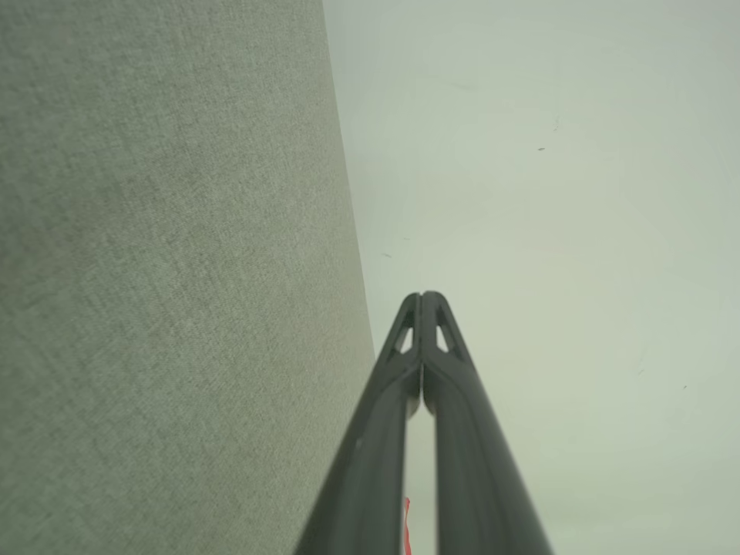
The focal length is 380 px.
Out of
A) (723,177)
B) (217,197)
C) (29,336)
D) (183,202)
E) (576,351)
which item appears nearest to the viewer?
(29,336)

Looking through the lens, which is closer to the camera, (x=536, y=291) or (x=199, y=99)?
(x=199, y=99)

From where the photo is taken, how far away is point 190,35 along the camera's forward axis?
8.53 inches

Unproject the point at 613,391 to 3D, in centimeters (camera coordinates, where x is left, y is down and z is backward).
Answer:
(-43.7, 20.6, -61.2)

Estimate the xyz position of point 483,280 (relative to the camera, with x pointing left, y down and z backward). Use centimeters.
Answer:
(-18.0, 0.5, -57.6)

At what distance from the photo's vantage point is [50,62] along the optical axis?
0.144 m

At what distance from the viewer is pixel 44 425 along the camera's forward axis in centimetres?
14.0

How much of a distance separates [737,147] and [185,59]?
0.628 meters

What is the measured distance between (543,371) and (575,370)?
0.055 meters

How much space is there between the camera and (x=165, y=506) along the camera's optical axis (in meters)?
0.191

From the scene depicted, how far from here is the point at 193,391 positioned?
210 millimetres

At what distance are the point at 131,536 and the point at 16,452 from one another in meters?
0.071

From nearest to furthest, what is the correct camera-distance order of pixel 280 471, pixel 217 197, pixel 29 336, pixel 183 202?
pixel 29 336
pixel 183 202
pixel 217 197
pixel 280 471

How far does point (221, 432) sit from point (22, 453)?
10.9cm

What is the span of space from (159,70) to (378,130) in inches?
15.24

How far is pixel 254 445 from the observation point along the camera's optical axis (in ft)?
0.877

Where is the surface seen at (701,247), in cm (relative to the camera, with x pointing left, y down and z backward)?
(-49.1, -4.6, -49.2)

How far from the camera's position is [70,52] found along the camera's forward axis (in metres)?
0.151

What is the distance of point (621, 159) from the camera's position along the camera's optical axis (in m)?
0.474

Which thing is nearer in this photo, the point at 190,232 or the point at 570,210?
the point at 190,232

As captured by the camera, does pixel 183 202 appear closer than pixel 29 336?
No

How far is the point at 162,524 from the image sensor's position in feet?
0.617

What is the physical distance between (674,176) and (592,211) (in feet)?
0.376
